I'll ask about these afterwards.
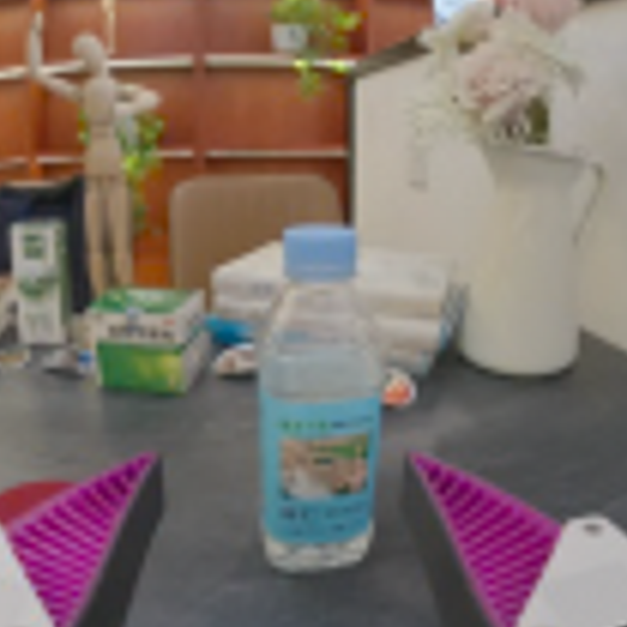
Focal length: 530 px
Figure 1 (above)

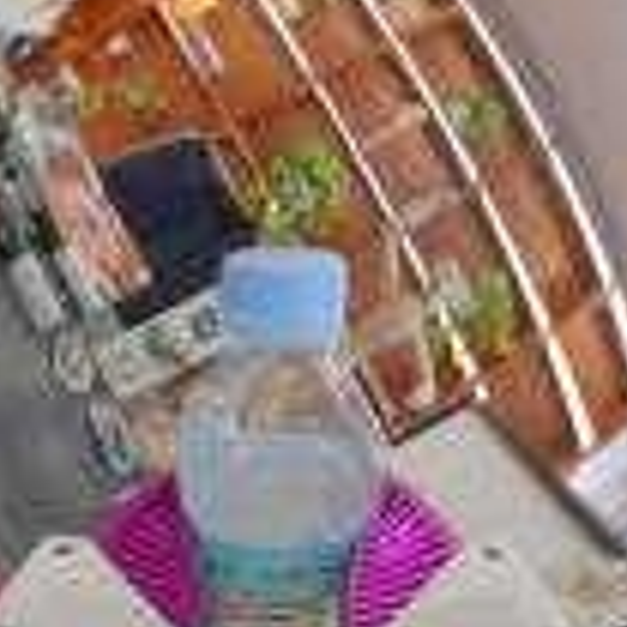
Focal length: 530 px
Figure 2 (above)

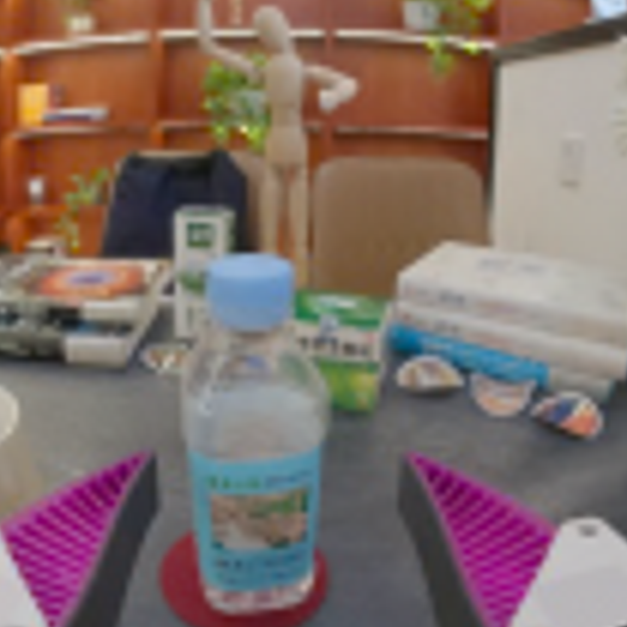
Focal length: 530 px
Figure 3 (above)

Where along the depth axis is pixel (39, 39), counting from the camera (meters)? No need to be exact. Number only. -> 2.1
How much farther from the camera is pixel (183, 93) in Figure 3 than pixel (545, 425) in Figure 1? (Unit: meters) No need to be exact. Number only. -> 1.9
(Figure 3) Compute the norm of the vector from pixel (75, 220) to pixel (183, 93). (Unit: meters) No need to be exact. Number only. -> 0.8
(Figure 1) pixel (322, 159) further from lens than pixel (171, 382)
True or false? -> true
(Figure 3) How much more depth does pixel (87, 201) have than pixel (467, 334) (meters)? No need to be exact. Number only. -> 1.8
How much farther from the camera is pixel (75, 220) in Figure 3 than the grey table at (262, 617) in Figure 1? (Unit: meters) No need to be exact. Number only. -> 2.2
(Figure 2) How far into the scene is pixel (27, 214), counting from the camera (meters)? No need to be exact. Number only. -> 0.4
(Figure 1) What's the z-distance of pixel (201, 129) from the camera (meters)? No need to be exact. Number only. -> 2.4
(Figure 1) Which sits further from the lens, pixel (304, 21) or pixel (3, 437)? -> pixel (304, 21)
